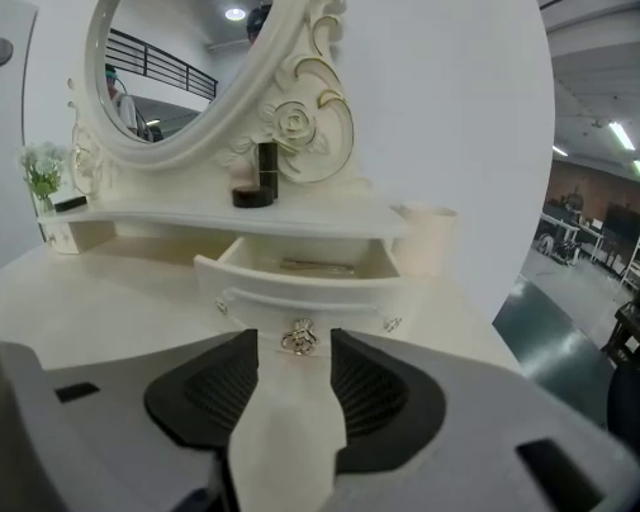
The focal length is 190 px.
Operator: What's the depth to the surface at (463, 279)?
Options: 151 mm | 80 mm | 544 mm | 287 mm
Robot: 287 mm
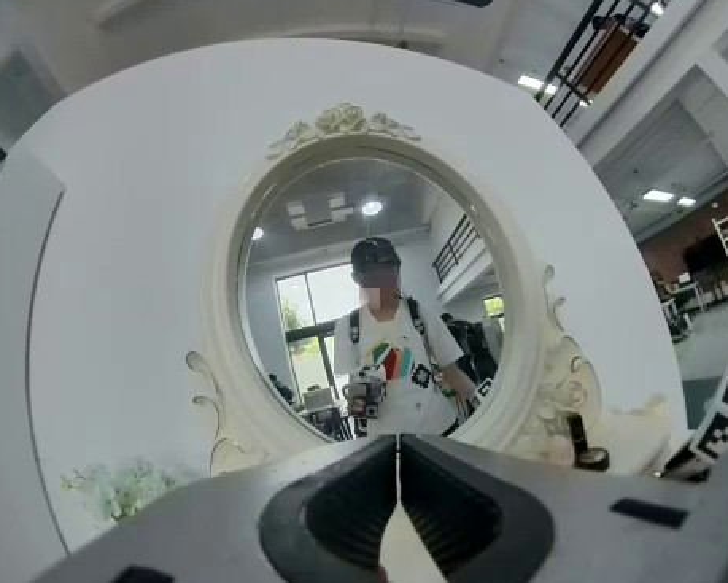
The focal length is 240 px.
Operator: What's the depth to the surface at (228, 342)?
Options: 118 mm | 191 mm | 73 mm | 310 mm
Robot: 310 mm
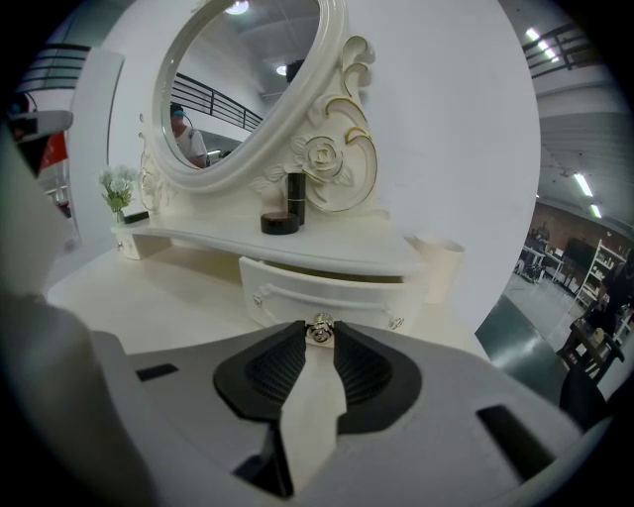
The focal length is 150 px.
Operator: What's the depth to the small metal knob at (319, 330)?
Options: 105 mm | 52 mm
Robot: 105 mm
